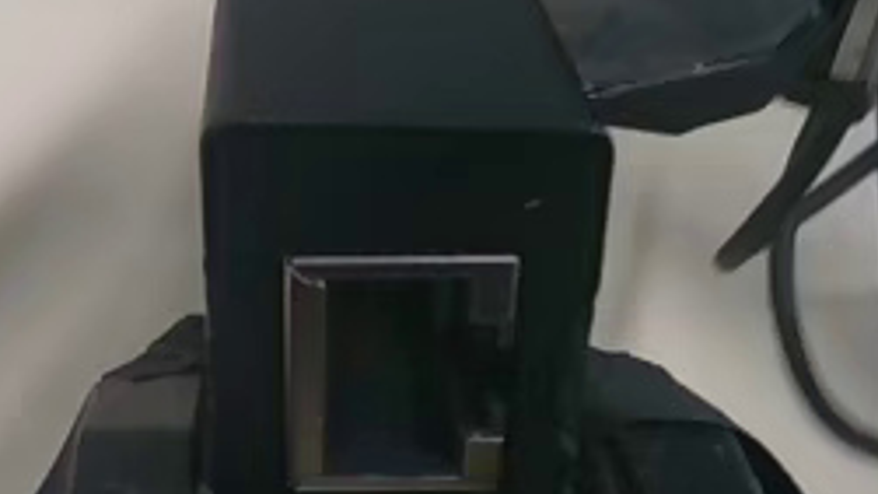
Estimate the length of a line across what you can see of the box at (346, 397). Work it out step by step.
Real span ≈ 1.9 cm
Opposite edges: (211, 397), (575, 397)
Span in pixels = 575 - 211 = 364 px
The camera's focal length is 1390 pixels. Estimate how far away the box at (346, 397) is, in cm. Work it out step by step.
Distance = focal length * real span / span in pixels = 1390 * 1.9 / 364 = 7.3 cm
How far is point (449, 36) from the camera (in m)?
0.081
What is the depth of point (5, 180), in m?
0.256
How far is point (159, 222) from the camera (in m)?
0.272
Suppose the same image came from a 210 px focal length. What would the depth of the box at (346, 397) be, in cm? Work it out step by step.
Distance = focal length * real span / span in pixels = 210 * 1.9 / 364 = 1.1 cm
